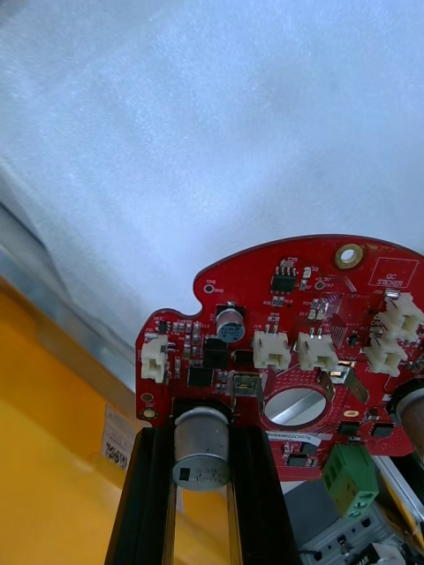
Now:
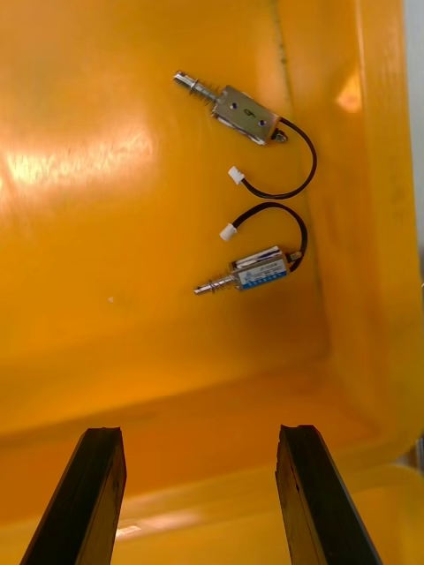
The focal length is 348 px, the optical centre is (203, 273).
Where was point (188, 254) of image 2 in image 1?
out of view
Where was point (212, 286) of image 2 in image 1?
out of view
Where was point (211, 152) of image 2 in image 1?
out of view
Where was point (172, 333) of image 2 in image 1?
out of view
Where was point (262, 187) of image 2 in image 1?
out of view
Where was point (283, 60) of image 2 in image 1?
out of view
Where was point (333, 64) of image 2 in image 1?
out of view
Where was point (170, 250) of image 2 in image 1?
out of view
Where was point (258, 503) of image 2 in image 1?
out of view
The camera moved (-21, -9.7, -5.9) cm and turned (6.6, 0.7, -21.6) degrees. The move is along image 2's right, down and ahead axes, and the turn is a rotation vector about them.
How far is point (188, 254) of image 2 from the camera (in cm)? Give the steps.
Same point in image 1: out of view, so can't triangulate
Depth ≈ 19.8 cm
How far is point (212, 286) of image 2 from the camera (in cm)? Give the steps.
Same point in image 1: out of view, so can't triangulate
Depth ≈ 20.0 cm
